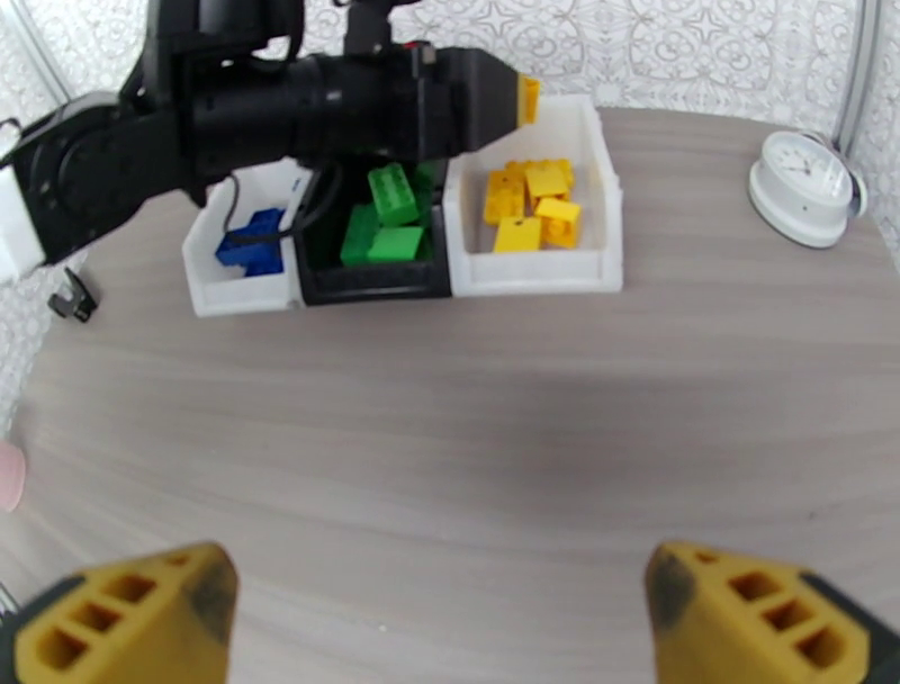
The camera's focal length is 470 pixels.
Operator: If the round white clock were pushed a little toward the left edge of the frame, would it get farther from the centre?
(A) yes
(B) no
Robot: (B) no
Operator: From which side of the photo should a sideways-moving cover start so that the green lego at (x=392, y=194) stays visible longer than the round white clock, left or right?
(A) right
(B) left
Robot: (A) right
